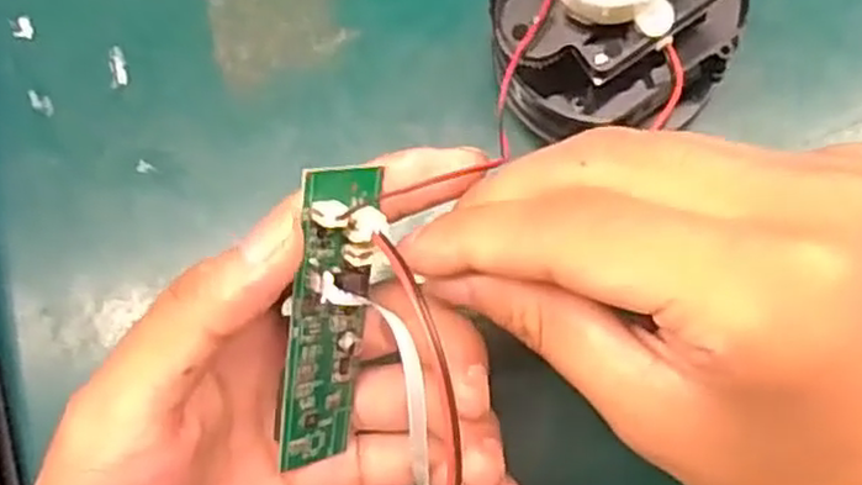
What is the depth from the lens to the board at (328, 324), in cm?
20.7
